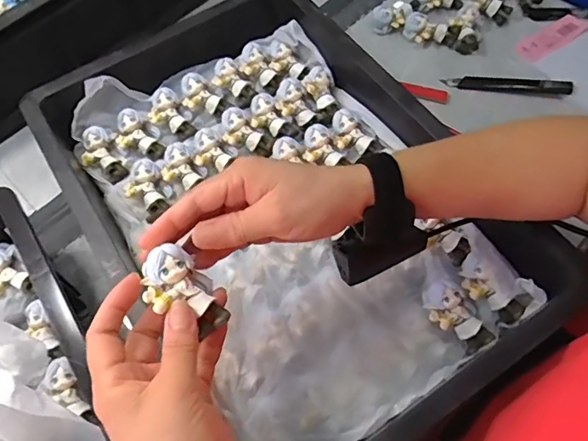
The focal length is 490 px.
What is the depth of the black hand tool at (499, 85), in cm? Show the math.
Opposite edges: (443, 83), (573, 89)
Actual size across the line of sight ≈ 14.8 cm
Size in pixels = √((573 - 443)² + (89 - 83)²) = 130 px
Depth = focal length · actual size / size in pixels = 490 · 14.8 / 130 = 55.8 cm
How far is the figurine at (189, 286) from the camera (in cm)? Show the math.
Opposite edges: (148, 254), (209, 334)
Actual size across the line of sight ≈ 6.3 cm
Size in pixels = √((209 - 148)² + (334 - 254)²) = 101 px
Depth = focal length · actual size / size in pixels = 490 · 6.3 / 101 = 30.6 cm
